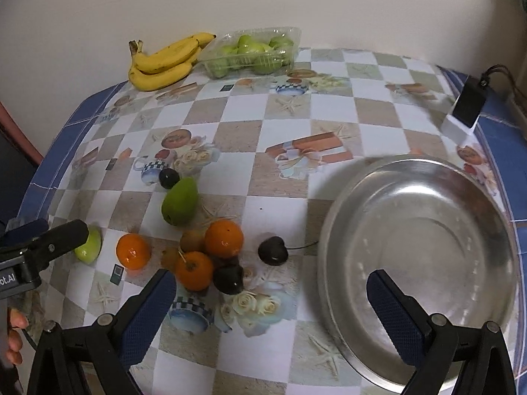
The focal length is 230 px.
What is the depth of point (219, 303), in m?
0.202
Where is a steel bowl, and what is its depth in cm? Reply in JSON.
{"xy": [349, 211], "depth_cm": 20.7}
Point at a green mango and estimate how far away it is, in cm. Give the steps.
Location: (180, 202)
Edge pixels: (165, 194), (198, 208)
Size in pixels = √((198 − 165)² + (208 − 194)²) = 36 px
Actual size ≈ 3.9 cm
Depth = focal length × actual size ÷ size in pixels = 230 × 3.9 ÷ 36 = 24.9 cm
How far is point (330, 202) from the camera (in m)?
0.235
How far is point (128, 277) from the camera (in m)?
0.226
